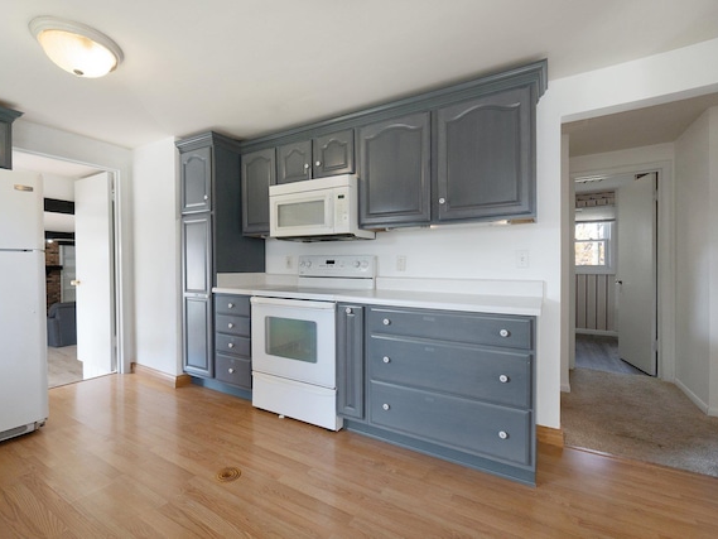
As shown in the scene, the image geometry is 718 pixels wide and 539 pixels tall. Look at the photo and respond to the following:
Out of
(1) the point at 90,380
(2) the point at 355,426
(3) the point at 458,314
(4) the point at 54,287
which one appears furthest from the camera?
(4) the point at 54,287

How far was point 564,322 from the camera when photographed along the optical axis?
3114 millimetres

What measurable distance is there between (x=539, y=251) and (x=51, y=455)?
3198 mm

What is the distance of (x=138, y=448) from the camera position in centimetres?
206

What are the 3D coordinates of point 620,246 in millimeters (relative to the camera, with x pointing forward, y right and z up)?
(4163, 3087, 270)

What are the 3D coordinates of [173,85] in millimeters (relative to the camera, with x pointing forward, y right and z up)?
(2173, -1195, 1184)

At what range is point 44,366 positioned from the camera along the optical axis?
2.23 metres

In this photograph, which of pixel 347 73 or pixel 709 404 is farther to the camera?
pixel 709 404

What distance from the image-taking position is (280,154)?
2835mm

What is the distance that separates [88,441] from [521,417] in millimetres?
2594

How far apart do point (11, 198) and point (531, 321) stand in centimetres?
312

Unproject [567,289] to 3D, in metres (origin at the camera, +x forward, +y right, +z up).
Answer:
(3.26, 1.93, -0.19)

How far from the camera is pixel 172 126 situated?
2.86m

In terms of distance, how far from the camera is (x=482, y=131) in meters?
2.05

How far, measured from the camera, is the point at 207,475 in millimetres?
1813

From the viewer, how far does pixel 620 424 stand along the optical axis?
2.46m

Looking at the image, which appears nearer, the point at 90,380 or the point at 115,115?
the point at 115,115

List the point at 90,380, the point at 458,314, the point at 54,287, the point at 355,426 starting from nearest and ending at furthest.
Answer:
the point at 458,314
the point at 355,426
the point at 90,380
the point at 54,287

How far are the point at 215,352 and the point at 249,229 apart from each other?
3.68 feet

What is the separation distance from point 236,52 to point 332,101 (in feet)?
2.41

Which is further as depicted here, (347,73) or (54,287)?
(54,287)

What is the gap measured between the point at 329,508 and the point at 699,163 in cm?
369

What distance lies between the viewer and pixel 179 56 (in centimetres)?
186
